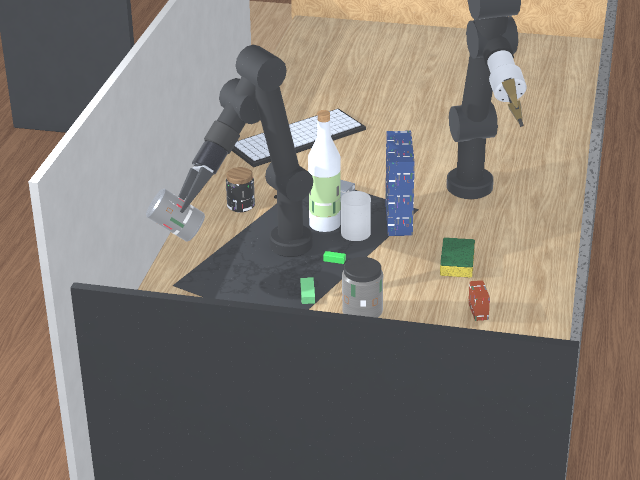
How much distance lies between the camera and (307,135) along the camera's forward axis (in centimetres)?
383.7

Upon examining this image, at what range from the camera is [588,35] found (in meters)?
4.374

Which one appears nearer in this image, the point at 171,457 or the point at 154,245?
the point at 171,457

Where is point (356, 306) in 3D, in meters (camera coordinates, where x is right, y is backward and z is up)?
(0.079, -3.117, -0.144)

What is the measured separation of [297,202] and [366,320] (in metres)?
0.618

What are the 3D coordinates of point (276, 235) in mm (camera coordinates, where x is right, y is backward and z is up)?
(-102, -3380, 11)

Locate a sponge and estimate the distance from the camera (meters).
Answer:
(457, 257), 3.295 meters

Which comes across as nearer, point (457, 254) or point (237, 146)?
point (457, 254)

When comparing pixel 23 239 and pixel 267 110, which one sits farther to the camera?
pixel 23 239

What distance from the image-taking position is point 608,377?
4.029 m

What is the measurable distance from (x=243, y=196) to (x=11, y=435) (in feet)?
3.145

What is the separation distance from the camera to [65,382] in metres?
3.307

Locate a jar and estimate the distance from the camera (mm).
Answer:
(362, 287), 3087 mm

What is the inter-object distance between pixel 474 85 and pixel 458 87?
27.93 inches

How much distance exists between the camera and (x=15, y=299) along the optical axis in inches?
172.78

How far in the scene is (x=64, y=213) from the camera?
3.188 metres

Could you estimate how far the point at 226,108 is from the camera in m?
3.168

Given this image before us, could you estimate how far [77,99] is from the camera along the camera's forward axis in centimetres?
520.4

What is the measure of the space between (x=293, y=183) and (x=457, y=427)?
730mm
